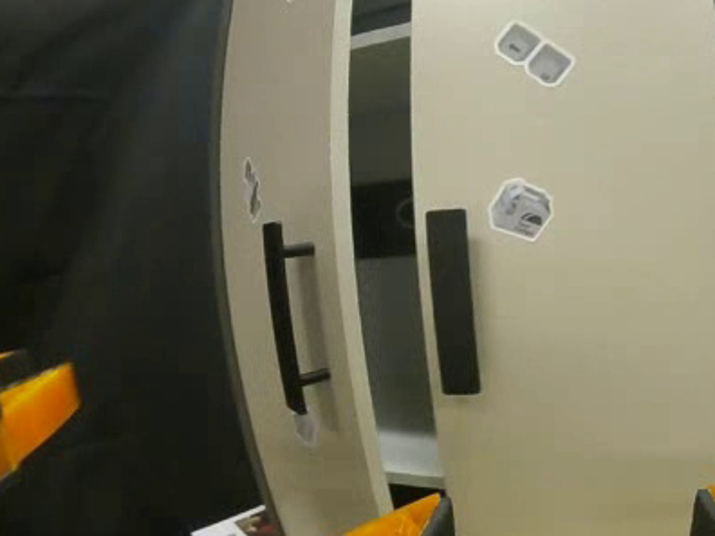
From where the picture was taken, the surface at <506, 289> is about 36.7 centimeters away.
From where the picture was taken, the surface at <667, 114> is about 32.1 centimeters away.
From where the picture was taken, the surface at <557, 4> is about 33.7 centimeters away.
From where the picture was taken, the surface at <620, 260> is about 34.0 centimeters away.
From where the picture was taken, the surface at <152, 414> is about 105.9 centimeters away.
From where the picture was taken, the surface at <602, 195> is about 34.1 centimeters away.
